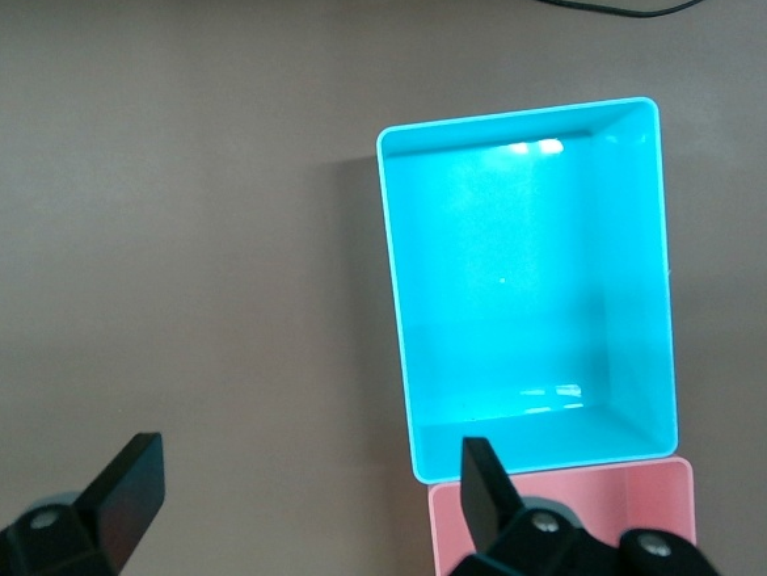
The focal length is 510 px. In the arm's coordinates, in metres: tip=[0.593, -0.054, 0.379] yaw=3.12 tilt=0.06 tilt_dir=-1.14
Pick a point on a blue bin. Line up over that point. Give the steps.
Blue bin: at (526, 215)
Where the gripper would land: (346, 295)
Error right in the picture ≈ 0.189 m
Error up in the picture ≈ 0.082 m
Picture right, in the arm's axes = (cos(yaw), sin(yaw)) = (cos(3.12), sin(3.12)) = (-1.000, 0.022)
Picture up, in the arm's axes = (-sin(yaw), cos(yaw)) = (-0.022, -1.000)
Move = error right × picture right + error up × picture up = 0.189 × (-1.000, 0.022) + 0.082 × (-0.022, -1.000) = (-0.191, -0.078) m
Goal = tip + move = (0.593, -0.054) + (-0.191, -0.078) = (0.402, -0.132) m
Distance to move = √((-0.191)² + (-0.078)²) = 0.206 m
Lined up before the move (within 0.02 m)? 0.206 ≥ 0.02, so no
